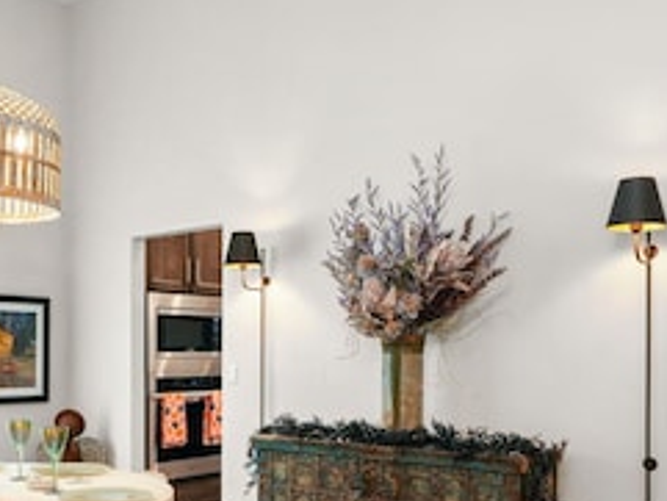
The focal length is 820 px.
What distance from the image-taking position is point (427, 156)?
386 cm

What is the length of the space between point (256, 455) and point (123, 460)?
1.55 m

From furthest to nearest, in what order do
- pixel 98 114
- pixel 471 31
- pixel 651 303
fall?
1. pixel 98 114
2. pixel 471 31
3. pixel 651 303

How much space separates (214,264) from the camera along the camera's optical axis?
17.8 feet

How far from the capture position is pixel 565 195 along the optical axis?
347 centimetres

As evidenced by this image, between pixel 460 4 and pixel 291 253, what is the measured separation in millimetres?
1376

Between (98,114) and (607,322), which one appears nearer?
(607,322)

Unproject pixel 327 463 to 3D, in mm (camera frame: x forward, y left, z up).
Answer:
(3396, 31, -905)

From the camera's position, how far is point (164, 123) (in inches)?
194

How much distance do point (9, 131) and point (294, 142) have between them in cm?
193

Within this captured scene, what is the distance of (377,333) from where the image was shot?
11.4 feet

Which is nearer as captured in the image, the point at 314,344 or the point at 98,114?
the point at 314,344

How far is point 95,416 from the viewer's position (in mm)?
5029

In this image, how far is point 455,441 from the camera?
3.15m

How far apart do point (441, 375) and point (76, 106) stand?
3.19m

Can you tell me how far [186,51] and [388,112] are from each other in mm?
1495

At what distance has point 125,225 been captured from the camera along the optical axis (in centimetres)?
503

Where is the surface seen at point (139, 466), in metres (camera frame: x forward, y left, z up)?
(4.88, 1.22, -1.35)

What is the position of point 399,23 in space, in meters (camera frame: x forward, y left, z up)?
(4.04, -0.28, 1.03)

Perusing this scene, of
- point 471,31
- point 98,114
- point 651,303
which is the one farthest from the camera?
point 98,114

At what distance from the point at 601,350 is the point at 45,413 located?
3426 mm

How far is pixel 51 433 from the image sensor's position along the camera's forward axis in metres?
2.66

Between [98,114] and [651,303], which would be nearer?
[651,303]
